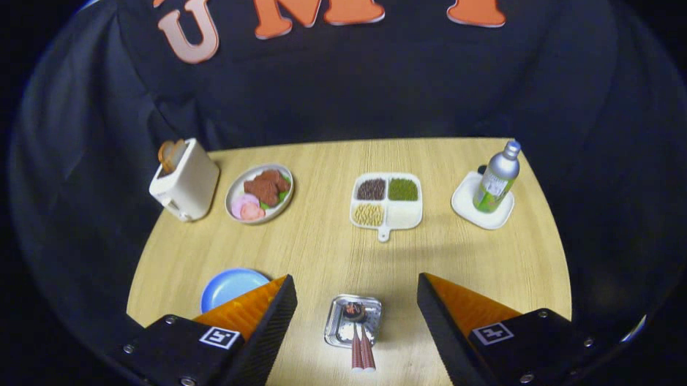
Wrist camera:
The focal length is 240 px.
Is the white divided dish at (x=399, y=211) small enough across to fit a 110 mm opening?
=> No
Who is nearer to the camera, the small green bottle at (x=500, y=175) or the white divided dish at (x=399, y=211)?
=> The small green bottle is closer.
